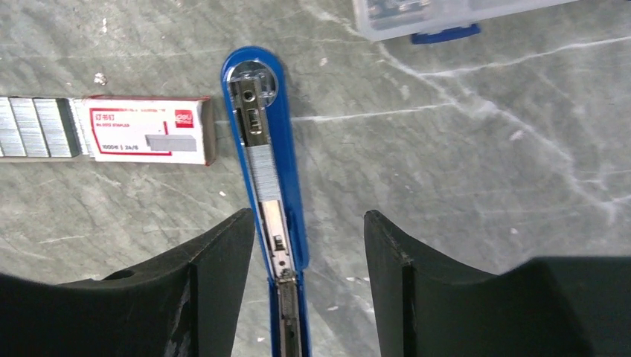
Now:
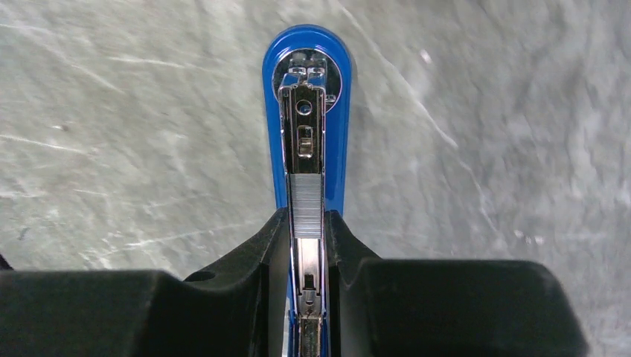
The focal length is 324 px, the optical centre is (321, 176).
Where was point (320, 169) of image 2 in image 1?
moved
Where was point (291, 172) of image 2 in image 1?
moved
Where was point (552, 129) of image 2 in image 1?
[326, 210]
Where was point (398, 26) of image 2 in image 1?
[197, 183]
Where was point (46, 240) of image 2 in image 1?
out of view
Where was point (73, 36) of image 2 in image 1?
[14, 237]
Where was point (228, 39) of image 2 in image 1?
[104, 215]
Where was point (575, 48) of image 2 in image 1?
[308, 165]
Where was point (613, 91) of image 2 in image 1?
[349, 180]
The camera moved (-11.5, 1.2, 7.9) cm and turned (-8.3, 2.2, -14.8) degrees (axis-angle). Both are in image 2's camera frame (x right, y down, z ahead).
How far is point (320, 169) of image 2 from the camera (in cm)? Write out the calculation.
In image 1: it moved, so can't triangulate
Estimated depth: about 12.8 cm
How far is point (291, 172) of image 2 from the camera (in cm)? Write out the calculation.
In image 1: it moved, so can't triangulate
Estimated depth: about 12.8 cm
